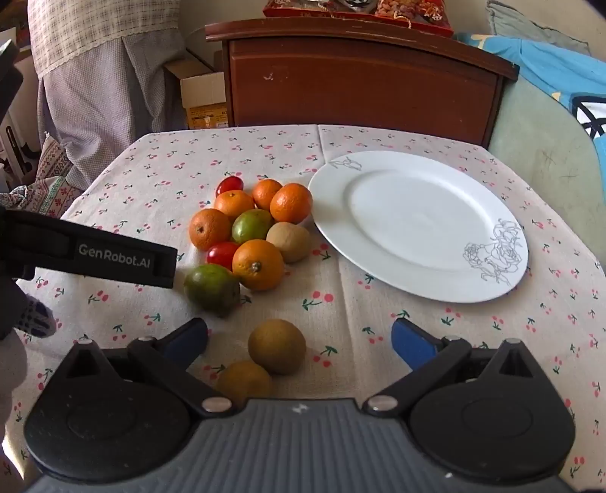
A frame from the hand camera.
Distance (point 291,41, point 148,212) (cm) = 30
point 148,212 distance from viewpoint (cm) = 23
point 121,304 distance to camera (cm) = 16
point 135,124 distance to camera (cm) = 45
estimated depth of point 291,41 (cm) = 32
